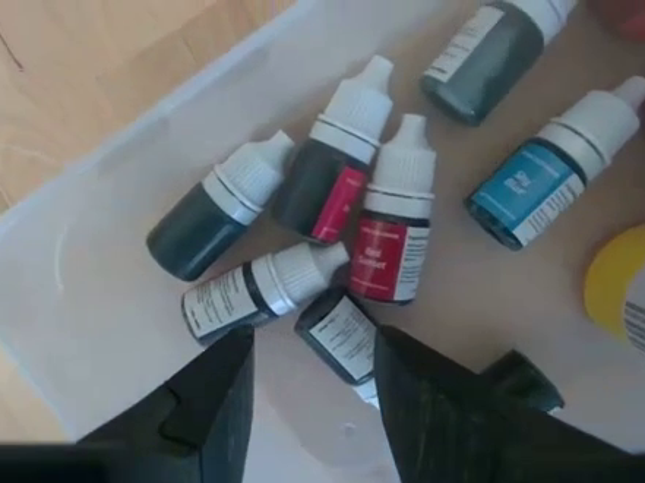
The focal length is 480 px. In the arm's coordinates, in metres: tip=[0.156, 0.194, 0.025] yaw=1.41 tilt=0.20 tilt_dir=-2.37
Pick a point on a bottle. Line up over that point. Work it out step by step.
Bottle: at (559, 161)
Going straight down, the gripper lands at: (325, 315)
Error right in the picture ~ 0.054 m
Error up in the picture ~ 0.041 m
Picture right, in the arm's axes = (cos(yaw), sin(yaw)) = (cos(1.41), sin(1.41)) = (0.160, 0.987)
Picture up, in the arm's axes = (-sin(yaw), cos(yaw)) = (-0.987, 0.160)
Move = error right * picture right + error up * picture up = 0.054 * (0.160, 0.987) + 0.041 * (-0.987, 0.160) = (-0.032, 0.060) m
Target = tip + move = (0.156, 0.194) + (-0.032, 0.060) = (0.124, 0.254) m
Length of the move = sqrt((-0.032)**2 + 0.060**2) = 0.068 m
Lined up already (within 0.02 m)? 0.068 >= 0.02, so no
